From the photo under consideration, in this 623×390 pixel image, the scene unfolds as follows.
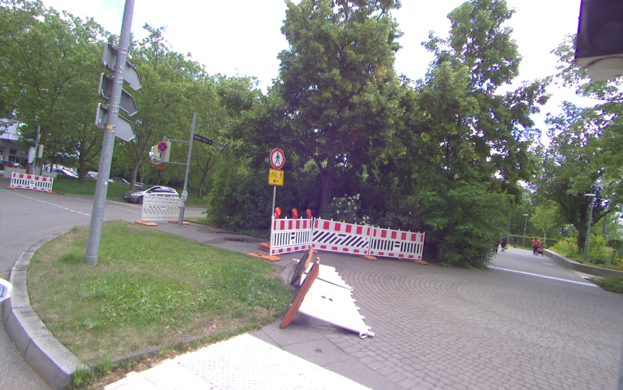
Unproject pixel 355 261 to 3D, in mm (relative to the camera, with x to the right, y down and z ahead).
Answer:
(1327, 1713, 9899)

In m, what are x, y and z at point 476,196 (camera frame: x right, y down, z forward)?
(6.40, -0.26, 12.52)

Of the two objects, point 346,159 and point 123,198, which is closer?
point 346,159

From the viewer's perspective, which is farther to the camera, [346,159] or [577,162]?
[577,162]

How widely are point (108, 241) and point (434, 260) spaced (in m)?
10.7

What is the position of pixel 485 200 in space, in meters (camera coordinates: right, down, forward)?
(5.83, -0.11, 10.78)

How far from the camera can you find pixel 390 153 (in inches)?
411

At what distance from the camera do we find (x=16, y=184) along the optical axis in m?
26.0

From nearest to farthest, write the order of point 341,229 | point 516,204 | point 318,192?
point 341,229
point 318,192
point 516,204

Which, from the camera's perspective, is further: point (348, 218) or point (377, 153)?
point (377, 153)

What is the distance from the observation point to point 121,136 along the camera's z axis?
5.75 m

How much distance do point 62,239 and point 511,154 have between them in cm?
1507

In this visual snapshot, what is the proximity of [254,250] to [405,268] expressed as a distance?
4.65 meters

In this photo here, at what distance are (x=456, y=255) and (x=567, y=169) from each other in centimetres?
1376

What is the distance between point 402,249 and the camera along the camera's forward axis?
12.2 m

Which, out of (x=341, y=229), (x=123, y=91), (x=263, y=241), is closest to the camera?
(x=123, y=91)

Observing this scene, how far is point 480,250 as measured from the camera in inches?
492

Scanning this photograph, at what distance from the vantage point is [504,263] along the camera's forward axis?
1611cm

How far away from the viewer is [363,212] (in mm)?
13893

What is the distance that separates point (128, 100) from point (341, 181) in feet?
31.0

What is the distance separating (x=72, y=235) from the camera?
7.32 m

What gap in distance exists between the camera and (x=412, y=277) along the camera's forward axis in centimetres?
850

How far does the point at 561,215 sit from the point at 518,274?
17014 mm
